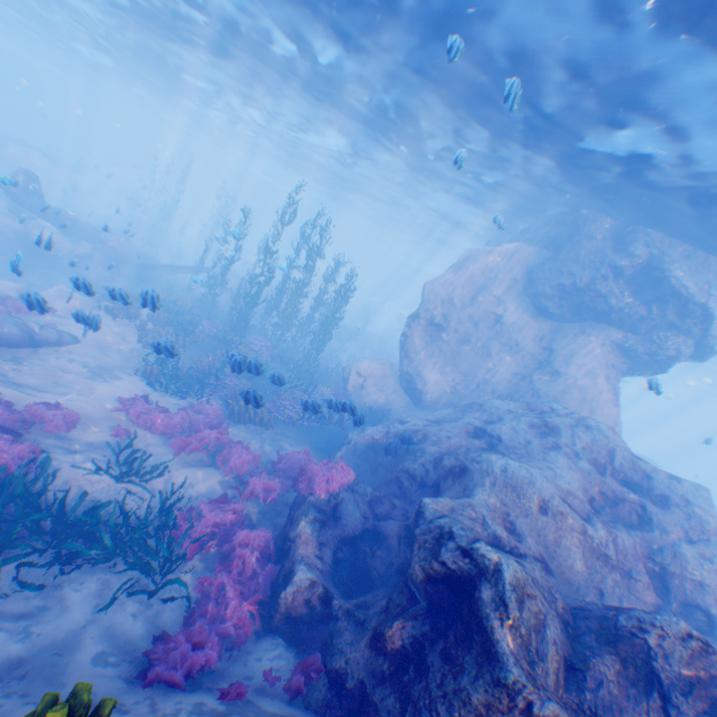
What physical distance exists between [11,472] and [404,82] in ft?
52.3

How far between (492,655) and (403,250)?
220ft

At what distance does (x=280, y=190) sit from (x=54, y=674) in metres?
71.6

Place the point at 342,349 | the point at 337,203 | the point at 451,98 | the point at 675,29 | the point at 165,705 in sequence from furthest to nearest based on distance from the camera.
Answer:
1. the point at 337,203
2. the point at 342,349
3. the point at 451,98
4. the point at 675,29
5. the point at 165,705

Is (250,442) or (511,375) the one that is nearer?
(250,442)

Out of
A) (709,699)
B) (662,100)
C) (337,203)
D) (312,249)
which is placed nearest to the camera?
(709,699)

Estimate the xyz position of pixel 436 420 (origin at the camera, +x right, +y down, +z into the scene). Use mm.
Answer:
(2656, 2173, 14645)

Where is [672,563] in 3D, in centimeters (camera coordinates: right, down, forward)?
(686, 451, 933)

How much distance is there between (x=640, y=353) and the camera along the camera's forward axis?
1727cm

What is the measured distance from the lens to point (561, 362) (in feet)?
56.4

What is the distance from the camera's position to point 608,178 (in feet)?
48.2

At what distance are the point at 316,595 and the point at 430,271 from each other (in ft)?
257

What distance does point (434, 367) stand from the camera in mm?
18506

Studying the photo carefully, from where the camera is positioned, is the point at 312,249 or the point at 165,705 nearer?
the point at 165,705

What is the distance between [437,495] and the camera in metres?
9.30

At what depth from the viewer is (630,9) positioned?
8265mm

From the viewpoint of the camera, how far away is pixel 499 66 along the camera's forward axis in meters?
11.7

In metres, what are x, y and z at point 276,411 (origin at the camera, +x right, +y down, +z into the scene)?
(-2.95, 1.91, 14.87)

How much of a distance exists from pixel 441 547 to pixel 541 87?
39.3 ft

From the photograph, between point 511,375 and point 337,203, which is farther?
point 337,203

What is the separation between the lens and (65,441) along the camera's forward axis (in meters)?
9.49

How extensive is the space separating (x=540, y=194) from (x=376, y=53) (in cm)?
911

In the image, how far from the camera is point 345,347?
3233 centimetres
